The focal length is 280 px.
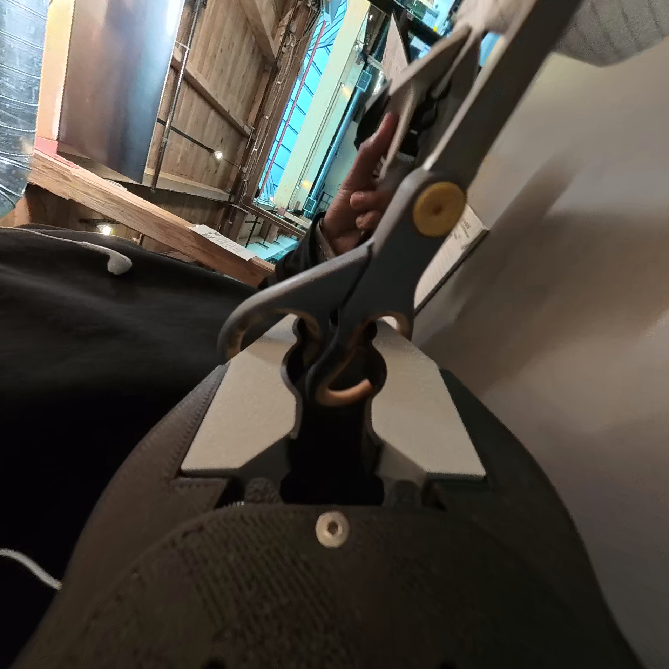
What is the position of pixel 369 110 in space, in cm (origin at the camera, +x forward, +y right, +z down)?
(23.1, 2.9, -18.4)

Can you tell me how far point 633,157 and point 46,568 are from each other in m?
0.423

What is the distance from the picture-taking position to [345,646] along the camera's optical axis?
1.51 inches

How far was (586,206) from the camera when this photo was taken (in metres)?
0.186

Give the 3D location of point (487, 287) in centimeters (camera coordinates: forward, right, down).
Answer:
(24.6, 13.4, -4.1)

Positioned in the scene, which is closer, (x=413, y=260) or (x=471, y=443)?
(x=471, y=443)

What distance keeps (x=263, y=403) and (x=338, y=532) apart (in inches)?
1.51

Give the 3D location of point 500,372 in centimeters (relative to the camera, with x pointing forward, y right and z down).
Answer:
(19.1, 11.3, 2.5)

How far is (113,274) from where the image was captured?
0.322 meters

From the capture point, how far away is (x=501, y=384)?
0.609ft

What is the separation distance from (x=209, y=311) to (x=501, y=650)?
340mm

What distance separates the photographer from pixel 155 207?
73.97 inches

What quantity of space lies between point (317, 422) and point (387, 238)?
19.2 cm

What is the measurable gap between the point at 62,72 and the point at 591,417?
9.239 feet

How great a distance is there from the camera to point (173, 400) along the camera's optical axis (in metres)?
0.230

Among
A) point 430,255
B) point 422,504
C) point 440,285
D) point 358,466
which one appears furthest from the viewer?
point 440,285

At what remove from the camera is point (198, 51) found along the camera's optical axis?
11.401ft

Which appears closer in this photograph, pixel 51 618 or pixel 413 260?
pixel 51 618

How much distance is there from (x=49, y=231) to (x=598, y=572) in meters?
0.539

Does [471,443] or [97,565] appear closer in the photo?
[97,565]

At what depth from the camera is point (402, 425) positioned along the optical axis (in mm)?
74

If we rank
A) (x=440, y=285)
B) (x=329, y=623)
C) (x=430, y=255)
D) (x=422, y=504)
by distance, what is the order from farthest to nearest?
(x=440, y=285), (x=430, y=255), (x=422, y=504), (x=329, y=623)

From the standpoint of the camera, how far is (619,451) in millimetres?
115
